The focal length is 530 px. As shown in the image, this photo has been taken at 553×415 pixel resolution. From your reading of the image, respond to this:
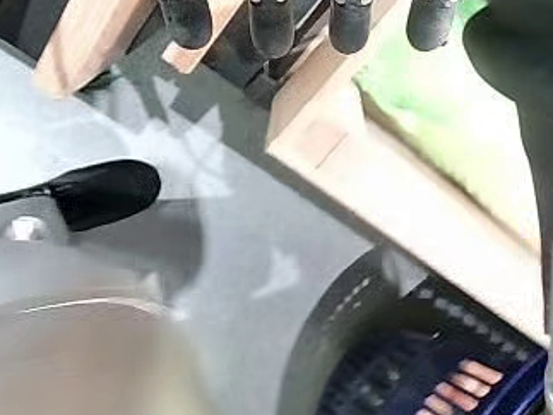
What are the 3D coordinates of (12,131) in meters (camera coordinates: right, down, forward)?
(-0.294, -0.087, 0.616)

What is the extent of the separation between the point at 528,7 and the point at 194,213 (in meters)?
0.638

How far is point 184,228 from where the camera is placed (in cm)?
67.5

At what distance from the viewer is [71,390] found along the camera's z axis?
159mm

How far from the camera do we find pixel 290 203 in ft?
2.330

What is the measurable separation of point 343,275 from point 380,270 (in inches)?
2.31

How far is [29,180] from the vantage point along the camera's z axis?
62.3 centimetres

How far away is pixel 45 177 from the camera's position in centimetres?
62.8

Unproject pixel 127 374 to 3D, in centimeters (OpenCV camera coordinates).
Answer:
(-4.5, 5.0, 17.1)

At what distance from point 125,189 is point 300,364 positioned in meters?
0.326

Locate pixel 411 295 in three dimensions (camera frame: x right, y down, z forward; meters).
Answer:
(0.195, 0.126, 0.774)

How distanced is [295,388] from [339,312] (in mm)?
113

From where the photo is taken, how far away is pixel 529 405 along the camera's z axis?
0.440 meters

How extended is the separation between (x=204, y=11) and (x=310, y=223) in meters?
0.576

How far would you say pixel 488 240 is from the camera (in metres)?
0.308

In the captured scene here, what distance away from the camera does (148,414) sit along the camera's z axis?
6.22 inches

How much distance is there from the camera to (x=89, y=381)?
16.4 cm

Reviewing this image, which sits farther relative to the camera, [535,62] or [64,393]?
[64,393]

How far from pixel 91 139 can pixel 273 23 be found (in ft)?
1.706
